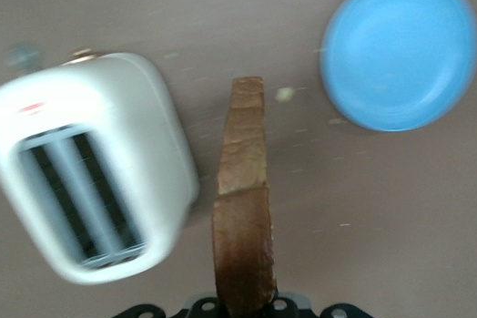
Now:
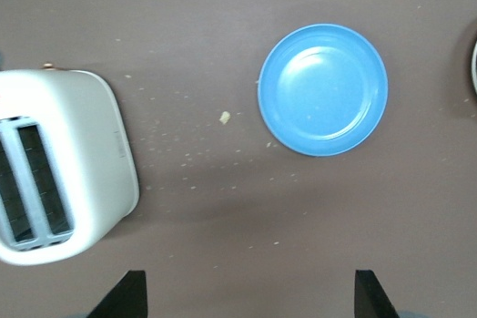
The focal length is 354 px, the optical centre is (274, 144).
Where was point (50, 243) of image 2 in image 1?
[122, 259]
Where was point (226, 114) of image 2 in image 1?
[284, 90]
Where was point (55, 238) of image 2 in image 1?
[126, 253]
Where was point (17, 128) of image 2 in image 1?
[66, 139]
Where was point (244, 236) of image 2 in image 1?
[310, 220]
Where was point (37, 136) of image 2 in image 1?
[87, 144]
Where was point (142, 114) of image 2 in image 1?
[191, 97]
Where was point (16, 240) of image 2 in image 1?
[86, 257]
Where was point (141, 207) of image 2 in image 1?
[200, 198]
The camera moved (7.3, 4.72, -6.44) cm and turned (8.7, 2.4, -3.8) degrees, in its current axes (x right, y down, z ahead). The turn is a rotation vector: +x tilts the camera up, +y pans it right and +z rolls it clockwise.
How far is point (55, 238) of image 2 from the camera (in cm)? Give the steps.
Same point in image 1: (126, 253)
Lens distortion: small
Corrected for the turn = (126, 253) rotated by (-8.7, -2.4, 3.8) degrees = (89, 306)
Disparity in y = 306 - 238 = 68 px
Pixels from centre = 306 - 144 = 162 px
Depth = (focal length * move down - pixels from centre * move ahead) / disparity = (354 * 4.72 - 162 * (-6.44)) / 68 = (1670.88 - (-1043.28)) / 68 = 2714.16 / 68 = 39.9 cm
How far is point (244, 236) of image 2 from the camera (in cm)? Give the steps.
Same point in image 1: (310, 220)
Lens distortion: small
Corrected for the turn = (310, 220) rotated by (-8.7, -2.4, 3.8) degrees = (289, 280)
Disparity in x = 289 - 244 = 45 px
Pixels from centre = 289 - 274 = 15 px
Depth = (focal length * move right - pixels from centre * move ahead) / disparity = (354 * 7.3 - 15 * (-6.44)) / 45 = (2584.2 - (-96.6)) / 45 = 2680.8 / 45 = 59.6 cm
